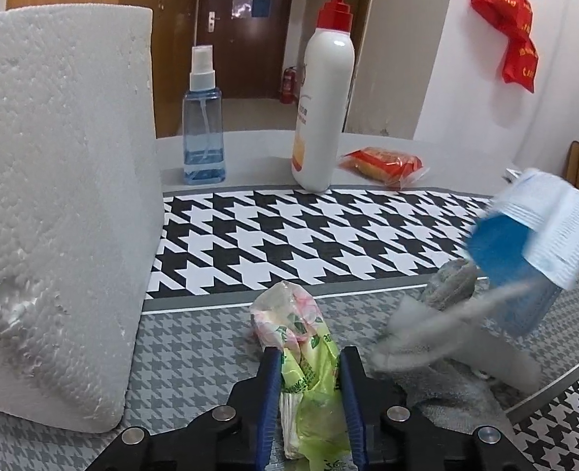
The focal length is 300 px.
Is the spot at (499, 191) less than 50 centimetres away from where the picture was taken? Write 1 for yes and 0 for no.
1
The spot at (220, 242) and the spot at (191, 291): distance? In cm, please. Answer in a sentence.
Between the spot at (220, 242) and the spot at (191, 291), the distance is 4.8 centimetres.
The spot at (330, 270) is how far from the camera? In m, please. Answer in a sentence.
The depth of the spot at (330, 270) is 0.200 metres.
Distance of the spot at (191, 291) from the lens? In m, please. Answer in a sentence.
Measured from the camera, the spot at (191, 291) is 0.177 metres away.
